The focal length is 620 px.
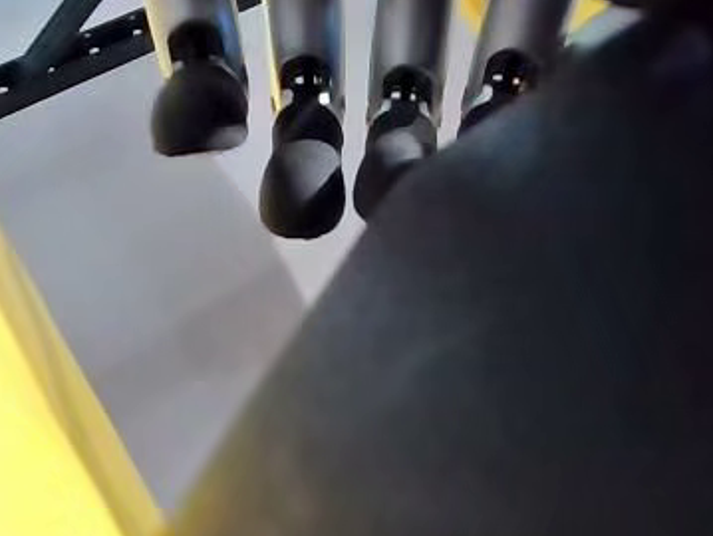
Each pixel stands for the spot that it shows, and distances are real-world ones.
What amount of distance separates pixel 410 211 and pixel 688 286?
0.129ft

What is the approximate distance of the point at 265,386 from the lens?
0.092m

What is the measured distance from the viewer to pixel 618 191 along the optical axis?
7.3 cm

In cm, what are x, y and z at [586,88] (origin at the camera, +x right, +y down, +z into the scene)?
(2.8, -2.2, 7.8)

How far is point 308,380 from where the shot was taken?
2.90 inches

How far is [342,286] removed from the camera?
89mm

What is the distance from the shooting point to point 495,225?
0.260 feet

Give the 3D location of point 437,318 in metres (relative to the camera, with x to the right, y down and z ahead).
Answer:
(0.009, 0.006, 0.073)

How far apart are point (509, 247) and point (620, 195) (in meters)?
0.013

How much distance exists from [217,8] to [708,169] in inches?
3.66

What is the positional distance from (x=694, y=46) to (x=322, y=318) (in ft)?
0.172

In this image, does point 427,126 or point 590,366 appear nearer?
point 590,366

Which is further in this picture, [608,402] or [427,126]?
[427,126]

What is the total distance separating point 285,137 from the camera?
0.418 ft

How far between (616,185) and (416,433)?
3.7 cm

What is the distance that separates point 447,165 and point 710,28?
0.036 metres

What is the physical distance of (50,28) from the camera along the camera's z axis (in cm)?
62.5

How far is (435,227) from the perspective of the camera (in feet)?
0.284

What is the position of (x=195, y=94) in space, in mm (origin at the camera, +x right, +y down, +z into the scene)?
(-32, -35, 123)

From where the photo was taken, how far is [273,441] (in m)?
0.070
